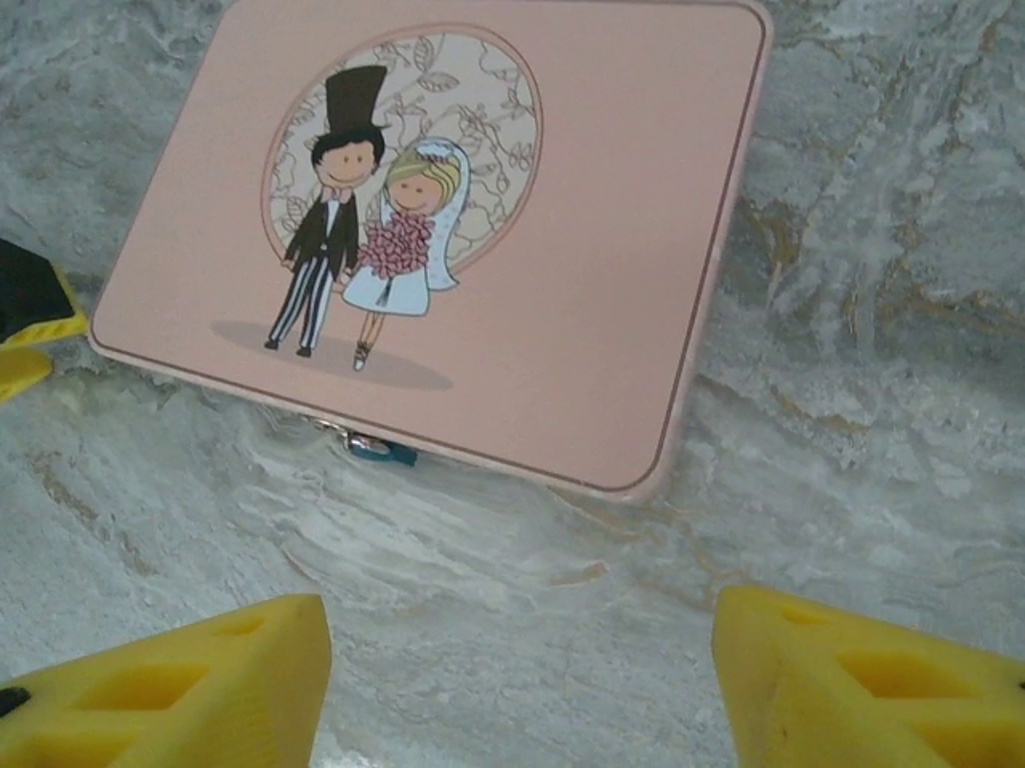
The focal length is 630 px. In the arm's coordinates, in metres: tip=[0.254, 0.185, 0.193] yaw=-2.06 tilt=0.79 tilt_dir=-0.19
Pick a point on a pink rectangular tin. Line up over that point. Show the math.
Pink rectangular tin: at (545, 240)
Where the gripper would land: (646, 591)
Offset right in the picture ≈ -0.015 m
Offset up in the picture ≈ 0.115 m
Picture right, in the arm's axes = (cos(yaw), sin(yaw)) = (cos(-2.06), sin(-2.06)) = (-0.470, -0.883)
Picture up, in the arm's axes = (-sin(yaw), cos(yaw)) = (0.883, -0.470)
Move = offset right · picture right + offset up · picture up = -0.015 · (-0.470, -0.883) + 0.115 · (0.883, -0.470) = (0.109, -0.041) m
Goal = tip + move = (0.254, 0.185) + (0.109, -0.041) = (0.363, 0.144) m
Distance to move = √(0.109² + (-0.041)²) = 0.116 m
Already lined up (within 0.02 m)? 0.116 ≥ 0.02, so no
